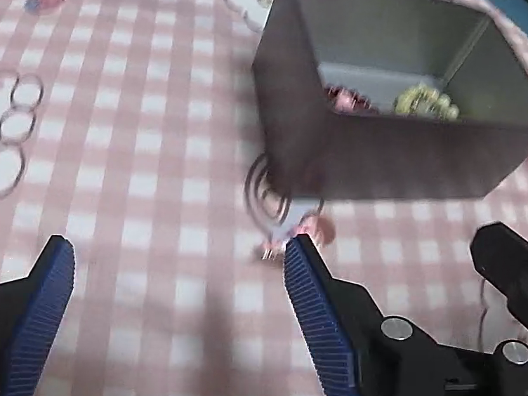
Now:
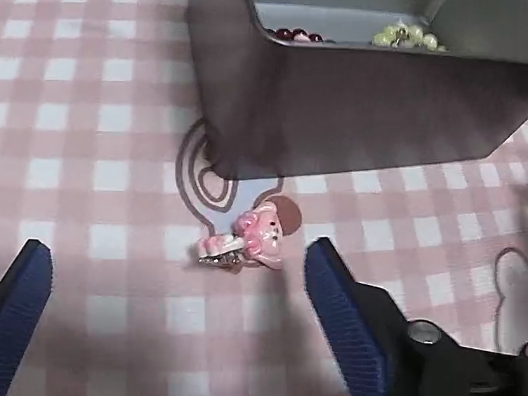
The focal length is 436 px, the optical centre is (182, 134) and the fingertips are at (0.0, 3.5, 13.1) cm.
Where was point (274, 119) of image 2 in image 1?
[321, 159]
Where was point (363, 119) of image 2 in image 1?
[386, 163]
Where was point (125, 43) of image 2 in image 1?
[204, 87]
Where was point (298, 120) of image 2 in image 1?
[336, 160]
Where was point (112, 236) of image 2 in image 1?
[196, 236]
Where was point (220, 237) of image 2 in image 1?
[276, 242]
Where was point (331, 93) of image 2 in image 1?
[364, 143]
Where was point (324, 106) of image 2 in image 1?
[359, 152]
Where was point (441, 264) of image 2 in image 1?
[438, 277]
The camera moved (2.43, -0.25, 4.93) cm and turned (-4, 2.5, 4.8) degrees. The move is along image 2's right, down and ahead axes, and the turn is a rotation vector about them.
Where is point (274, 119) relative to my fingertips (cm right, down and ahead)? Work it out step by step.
Match in image 1: (321, 159)
Lens distortion: too large to triangulate
Depth by eye ~ 12.4 cm
Right of the camera = (x - centre x) * depth / focal length = (274 - 182) * 12.4 / 436 = 2.6 cm
Down from the camera = (y - centre y) * depth / focal length = (119 - 134) * 12.4 / 436 = -0.4 cm
Offset = (right, down, depth) - fingertips = (2.6, -0.4, 12.4) - (0.0, 3.5, 13.1) = (2.6, -3.9, -0.7) cm
Would the fingertips close on that exact spot? no
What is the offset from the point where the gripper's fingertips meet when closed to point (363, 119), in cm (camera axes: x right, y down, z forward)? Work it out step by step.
Match in image 1: (386, 163)
Lens distortion: too large to triangulate
Depth by eye ~ 12.9 cm
Right of the camera ~ 5.7 cm
Down from the camera ~ -0.5 cm
Offset = (right, down, depth) - fingertips = (5.7, -0.5, 12.9) - (0.0, 3.5, 13.1) = (5.7, -4.0, -0.2) cm
Would the fingertips close on that exact spot? no
